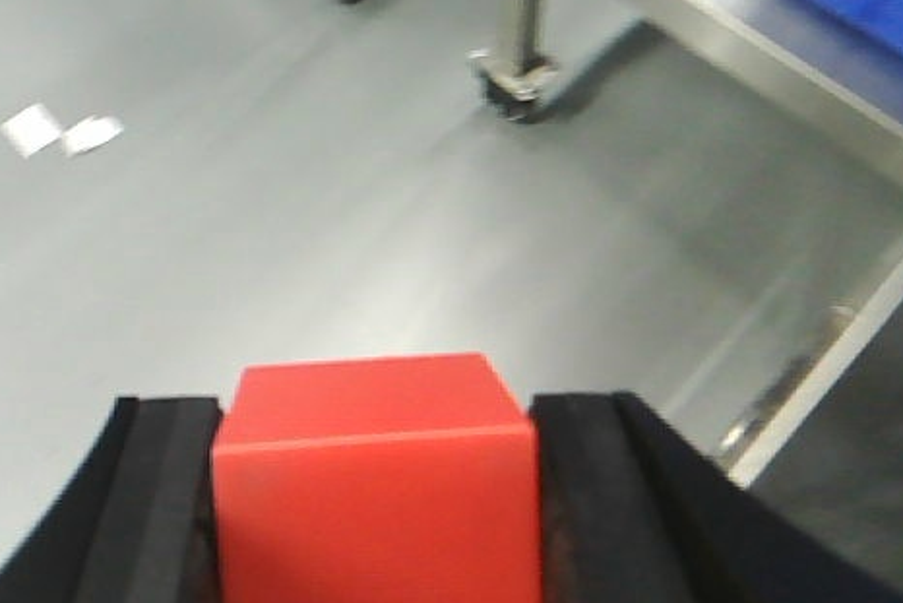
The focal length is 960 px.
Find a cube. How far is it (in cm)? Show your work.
Pixel: (384, 543)
Edges: (217, 534), (539, 524)
Apparent size = sqrt((539 - 217)^2 + (534 - 524)^2) = 322 px
Actual size: about 3.7 cm
Depth = focal length * actual size / apparent size = 960 * 3.7 / 322 = 11.0 cm
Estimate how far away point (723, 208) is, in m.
1.184
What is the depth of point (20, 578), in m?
0.086
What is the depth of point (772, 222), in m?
1.168
